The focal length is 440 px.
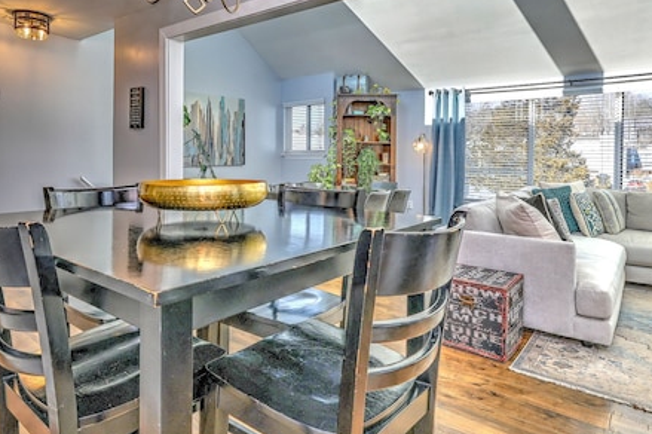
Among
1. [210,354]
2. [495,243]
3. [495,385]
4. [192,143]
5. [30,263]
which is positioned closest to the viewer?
[30,263]

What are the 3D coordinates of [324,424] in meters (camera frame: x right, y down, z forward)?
(-0.01, 0.40, 0.89)

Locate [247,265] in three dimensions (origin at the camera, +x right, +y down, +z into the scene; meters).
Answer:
(-0.15, 0.09, 0.84)

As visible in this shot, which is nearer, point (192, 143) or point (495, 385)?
point (495, 385)

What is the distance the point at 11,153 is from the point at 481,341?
4.54m

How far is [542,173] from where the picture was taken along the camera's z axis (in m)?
5.60

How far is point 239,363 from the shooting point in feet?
3.50

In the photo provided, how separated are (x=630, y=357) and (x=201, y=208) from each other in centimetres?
258

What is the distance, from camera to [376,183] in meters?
5.46

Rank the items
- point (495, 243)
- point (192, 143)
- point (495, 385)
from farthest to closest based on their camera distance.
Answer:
point (192, 143), point (495, 243), point (495, 385)

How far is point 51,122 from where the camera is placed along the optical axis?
448cm

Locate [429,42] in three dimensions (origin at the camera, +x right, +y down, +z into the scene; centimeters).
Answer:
(120, -205, 505)

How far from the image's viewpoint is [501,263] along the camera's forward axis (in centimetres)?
290

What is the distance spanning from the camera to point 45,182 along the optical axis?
14.8ft

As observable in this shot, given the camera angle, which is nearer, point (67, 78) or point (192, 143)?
point (67, 78)

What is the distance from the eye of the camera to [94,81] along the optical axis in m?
4.79

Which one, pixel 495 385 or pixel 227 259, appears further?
pixel 495 385

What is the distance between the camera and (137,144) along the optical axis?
3791mm

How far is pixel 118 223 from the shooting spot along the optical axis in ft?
4.58

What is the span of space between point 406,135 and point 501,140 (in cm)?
124

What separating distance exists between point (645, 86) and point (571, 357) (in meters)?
3.91

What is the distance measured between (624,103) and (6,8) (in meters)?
6.36

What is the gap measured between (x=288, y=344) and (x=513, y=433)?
120 centimetres
